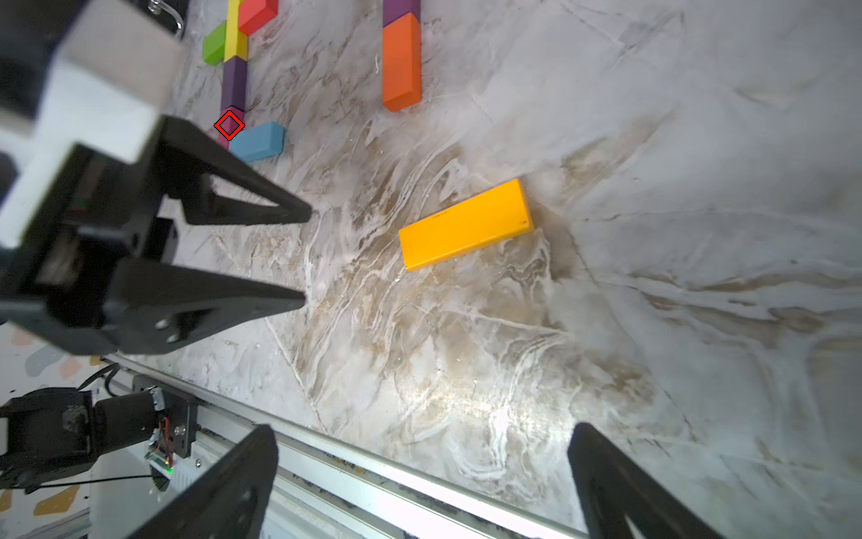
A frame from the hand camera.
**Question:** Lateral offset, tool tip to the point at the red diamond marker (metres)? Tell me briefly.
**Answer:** From here, 0.238 metres left.

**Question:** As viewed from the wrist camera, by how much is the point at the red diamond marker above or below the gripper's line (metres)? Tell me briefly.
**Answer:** Approximately 0.068 metres up.

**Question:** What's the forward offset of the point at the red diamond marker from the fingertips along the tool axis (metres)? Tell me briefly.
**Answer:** Close to 0.331 metres.

